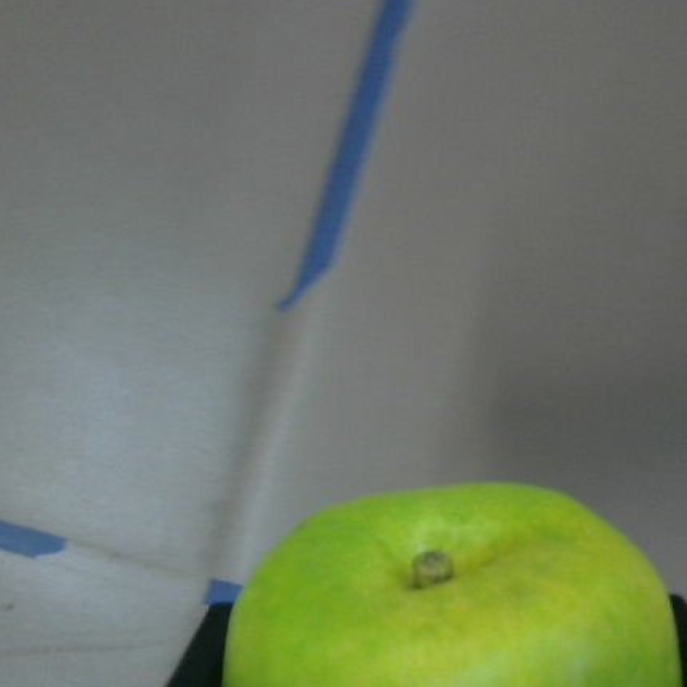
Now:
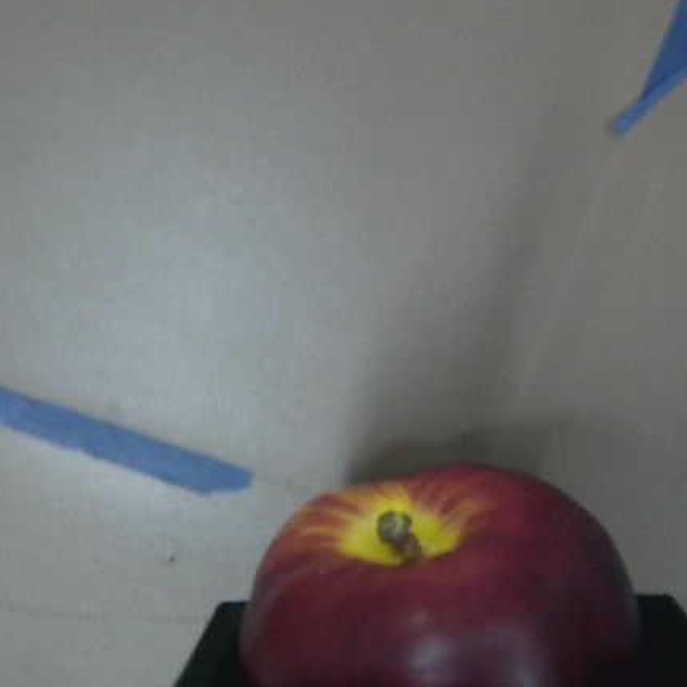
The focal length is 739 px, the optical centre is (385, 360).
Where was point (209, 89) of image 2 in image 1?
[31, 289]
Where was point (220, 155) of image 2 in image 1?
[39, 328]
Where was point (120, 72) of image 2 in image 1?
out of view
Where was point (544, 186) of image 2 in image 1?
[243, 342]
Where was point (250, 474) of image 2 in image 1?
[64, 540]
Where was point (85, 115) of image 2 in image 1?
out of view
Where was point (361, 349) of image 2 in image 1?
[135, 449]
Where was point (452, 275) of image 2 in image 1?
[190, 399]
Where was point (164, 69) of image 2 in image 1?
[2, 277]
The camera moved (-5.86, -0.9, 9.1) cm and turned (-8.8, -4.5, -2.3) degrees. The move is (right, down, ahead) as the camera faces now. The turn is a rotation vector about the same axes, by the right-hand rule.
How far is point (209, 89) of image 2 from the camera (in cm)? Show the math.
In image 1: (31, 289)
Lens distortion: small
With the camera's turn undone = (31, 289) rotated by (8.8, 4.5, 2.3) degrees = (97, 163)
Shift in x = 97 - 209 = -112 px
Pixels from centre = 97 - 385 = -288 px
Depth = (focal length * move right - pixels from centre * move ahead) / shift = (739 * (-5.86) - (-288) * 9.1) / (-112) = (-4330.54 - (-2620.8)) / (-112) = -1709.74 / (-112) = 15.3 cm
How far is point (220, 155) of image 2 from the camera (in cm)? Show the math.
In image 1: (39, 328)
Lens distortion: small
With the camera's turn undone = (39, 328) rotated by (8.8, 4.5, 2.3) degrees = (105, 203)
Shift in x = 105 - 220 = -115 px
Pixels from centre = 105 - 385 = -280 px
Depth = (focal length * move right - pixels from centre * move ahead) / shift = (739 * (-5.86) - (-280) * 9.1) / (-115) = (-4330.54 - (-2548)) / (-115) = -1782.54 / (-115) = 15.5 cm
